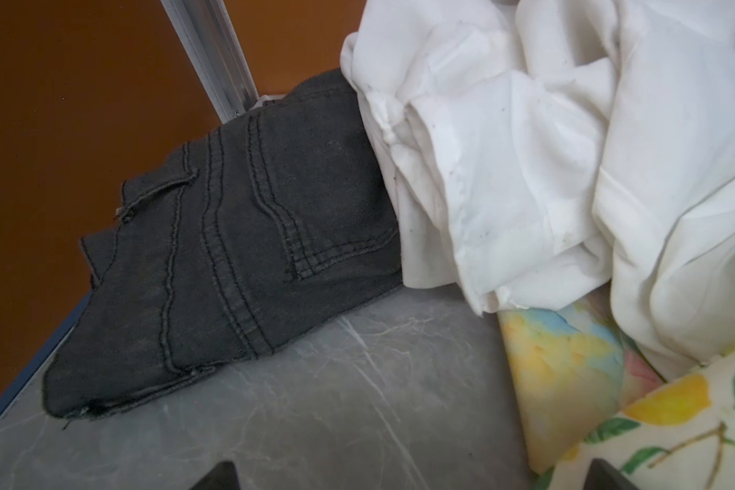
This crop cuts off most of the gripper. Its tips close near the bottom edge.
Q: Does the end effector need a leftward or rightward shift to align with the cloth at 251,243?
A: Left
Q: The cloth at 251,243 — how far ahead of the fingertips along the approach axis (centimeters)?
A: Approx. 11.3 cm
